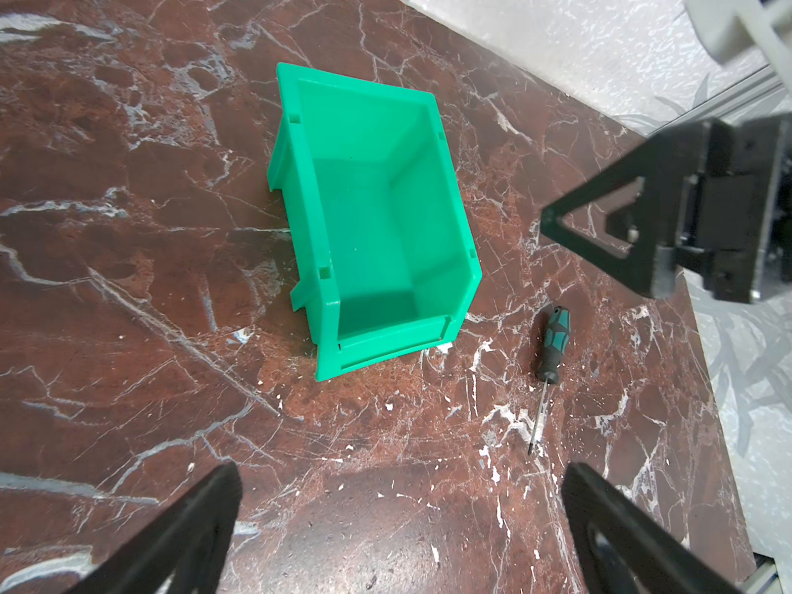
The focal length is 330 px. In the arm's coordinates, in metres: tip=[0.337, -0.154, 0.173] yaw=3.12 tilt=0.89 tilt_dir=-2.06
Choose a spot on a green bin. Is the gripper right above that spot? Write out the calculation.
Green bin: at (361, 172)
Where the gripper would land: (281, 441)
Error right in the picture ≈ 0.049 m
Error up in the picture ≈ 0.213 m
Picture right, in the arm's axes = (cos(yaw), sin(yaw)) = (cos(3.12), sin(3.12)) = (-1.000, 0.022)
Picture up, in the arm's axes = (-sin(yaw), cos(yaw)) = (-0.022, -1.000)
Move = error right * picture right + error up * picture up = 0.049 * (-1.000, 0.022) + 0.213 * (-0.022, -1.000) = (-0.054, -0.212) m
New position = tip + move = (0.337, -0.154) + (-0.054, -0.212) = (0.283, -0.366) m
Length of the move = sqrt((-0.054)^2 + (-0.212)^2) = 0.219 m
Lined up (within 0.02 m)? 0.219 >= 0.02, so no
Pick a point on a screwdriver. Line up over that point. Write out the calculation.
Screwdriver: at (559, 322)
Where the gripper would land: (281, 441)
Error right in the picture ≈ 0.282 m
Error up in the picture ≈ 0.101 m
Picture right, in the arm's axes = (cos(yaw), sin(yaw)) = (cos(3.12), sin(3.12)) = (-1.000, 0.022)
Picture up, in the arm's axes = (-sin(yaw), cos(yaw)) = (-0.022, -1.000)
Move = error right * picture right + error up * picture up = 0.282 * (-1.000, 0.022) + 0.101 * (-0.022, -1.000) = (-0.284, -0.095) m
New position = tip + move = (0.337, -0.154) + (-0.284, -0.095) = (0.053, -0.249) m
Length of the move = sqrt((-0.284)^2 + (-0.095)^2) = 0.299 m
Lined up before the move (within 0.02 m)? 0.299 >= 0.02, so no
